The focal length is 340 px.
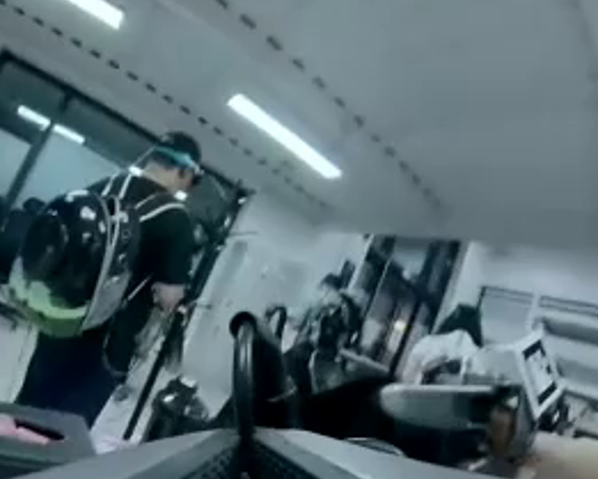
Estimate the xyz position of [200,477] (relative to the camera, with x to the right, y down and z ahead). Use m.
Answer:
(-0.025, 0.064, 0.079)

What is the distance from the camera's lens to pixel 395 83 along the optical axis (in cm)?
233.1

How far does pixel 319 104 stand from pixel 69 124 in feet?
9.265

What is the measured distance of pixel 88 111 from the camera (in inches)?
137.01

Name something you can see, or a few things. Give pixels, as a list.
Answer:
- thin black drawstring [244,365]

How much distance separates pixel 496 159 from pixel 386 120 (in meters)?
0.908

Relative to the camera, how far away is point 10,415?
1.058 feet

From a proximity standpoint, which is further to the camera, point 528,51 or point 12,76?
point 12,76

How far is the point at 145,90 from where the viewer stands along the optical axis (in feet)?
11.853

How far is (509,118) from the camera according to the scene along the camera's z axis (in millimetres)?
2147

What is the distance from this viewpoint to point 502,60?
1.787 meters

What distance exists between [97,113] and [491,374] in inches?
174.46

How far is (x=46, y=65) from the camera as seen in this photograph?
302.6 cm

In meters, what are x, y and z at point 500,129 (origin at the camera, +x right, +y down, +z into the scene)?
(1.418, -0.768, 2.280)

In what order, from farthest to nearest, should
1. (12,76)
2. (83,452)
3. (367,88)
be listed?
(12,76) > (367,88) > (83,452)

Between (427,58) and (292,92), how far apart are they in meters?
1.048

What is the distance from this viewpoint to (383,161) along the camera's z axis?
3265 mm

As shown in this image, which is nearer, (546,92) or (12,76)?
(546,92)
